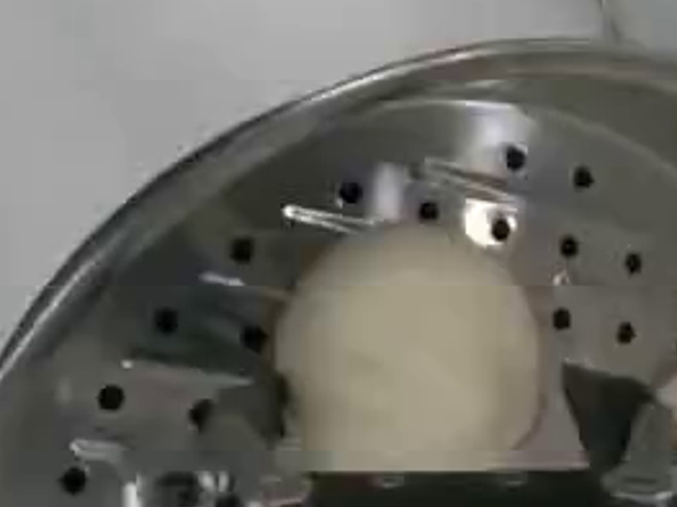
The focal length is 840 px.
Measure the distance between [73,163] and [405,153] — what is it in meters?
0.18

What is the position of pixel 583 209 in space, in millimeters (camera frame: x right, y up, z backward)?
(73, 13, -247)

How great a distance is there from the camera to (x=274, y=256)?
24.2 cm

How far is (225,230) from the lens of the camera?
23.7 centimetres

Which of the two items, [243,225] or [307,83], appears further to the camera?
[307,83]

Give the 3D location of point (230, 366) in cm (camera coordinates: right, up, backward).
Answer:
(-3.0, -3.1, -24.1)

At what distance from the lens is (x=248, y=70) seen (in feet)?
1.26

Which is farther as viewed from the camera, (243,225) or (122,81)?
(122,81)

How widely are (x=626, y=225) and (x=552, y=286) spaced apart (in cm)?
2.9

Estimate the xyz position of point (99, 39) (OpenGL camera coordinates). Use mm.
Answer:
(-104, 94, -368)

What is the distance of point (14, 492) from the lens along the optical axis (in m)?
0.23

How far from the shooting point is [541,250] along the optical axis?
0.25 m

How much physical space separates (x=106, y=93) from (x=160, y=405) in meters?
0.18

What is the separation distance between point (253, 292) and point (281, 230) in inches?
0.75

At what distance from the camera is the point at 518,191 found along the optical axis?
0.24m

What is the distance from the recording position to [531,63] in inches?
8.44

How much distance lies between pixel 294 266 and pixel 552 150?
8.2 centimetres

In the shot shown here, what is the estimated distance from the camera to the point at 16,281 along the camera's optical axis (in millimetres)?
366

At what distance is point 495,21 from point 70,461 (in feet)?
0.95

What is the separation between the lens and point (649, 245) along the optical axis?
0.25 meters

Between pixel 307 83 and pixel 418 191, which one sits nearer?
pixel 418 191
